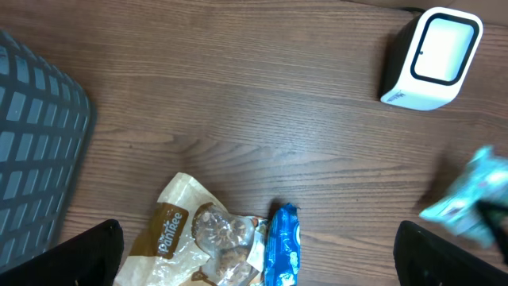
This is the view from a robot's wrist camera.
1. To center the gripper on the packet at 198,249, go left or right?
Left.
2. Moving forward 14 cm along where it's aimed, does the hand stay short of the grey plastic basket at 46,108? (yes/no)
Yes.
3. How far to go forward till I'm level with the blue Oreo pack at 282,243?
18.4 cm.
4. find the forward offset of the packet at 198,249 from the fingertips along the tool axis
17.9 cm.
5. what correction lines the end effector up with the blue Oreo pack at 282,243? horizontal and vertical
Right: 3.8 cm and down: 20.4 cm.
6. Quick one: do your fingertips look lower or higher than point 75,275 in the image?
Higher.
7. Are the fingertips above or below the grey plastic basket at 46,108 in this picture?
Below.
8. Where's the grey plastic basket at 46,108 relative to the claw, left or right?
Left.
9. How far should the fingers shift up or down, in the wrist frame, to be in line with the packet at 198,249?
Down: 20.9 cm.
